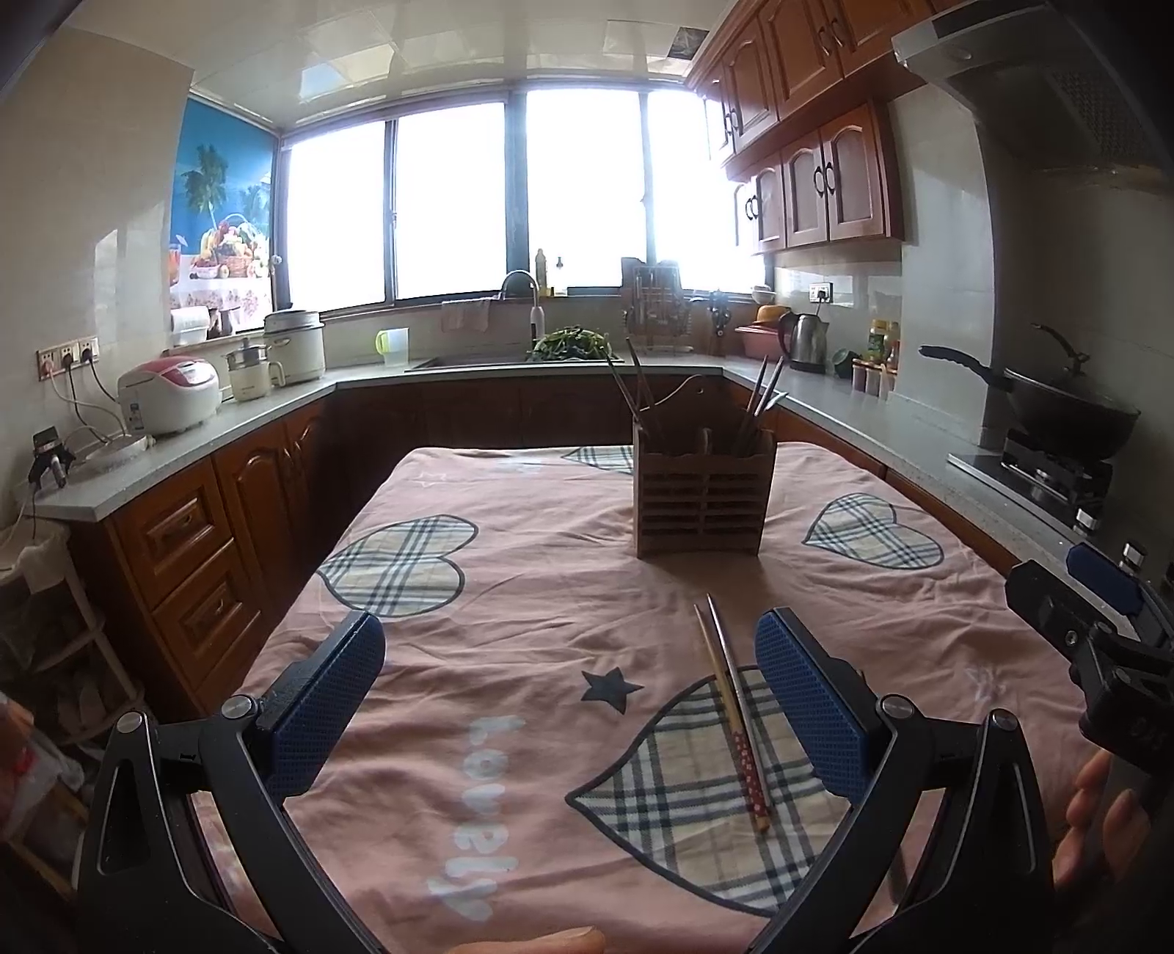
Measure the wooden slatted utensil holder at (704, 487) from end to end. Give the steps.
Real size: about 18.6 cm
Endpoints: (703, 377), (705, 549)
Apparent size = sqrt((705 - 703)^2 + (549 - 377)^2) = 172 px
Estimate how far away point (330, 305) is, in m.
2.069
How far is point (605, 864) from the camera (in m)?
0.172
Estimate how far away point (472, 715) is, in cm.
27.4
